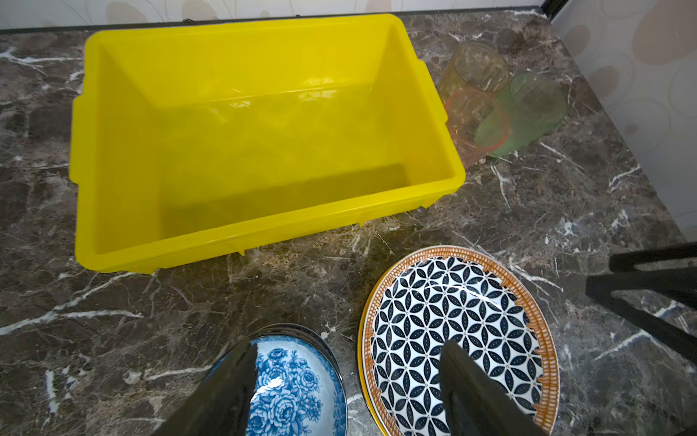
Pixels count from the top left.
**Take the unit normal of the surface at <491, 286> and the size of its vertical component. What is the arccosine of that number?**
Approx. 45°

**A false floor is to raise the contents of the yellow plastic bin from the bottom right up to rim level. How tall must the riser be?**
Approx. 3.5 inches

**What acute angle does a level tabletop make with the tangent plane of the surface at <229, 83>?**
Approx. 86°

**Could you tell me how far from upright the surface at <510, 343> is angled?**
Approx. 58°

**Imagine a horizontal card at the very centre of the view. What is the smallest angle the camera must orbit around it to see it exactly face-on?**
Approx. 20°

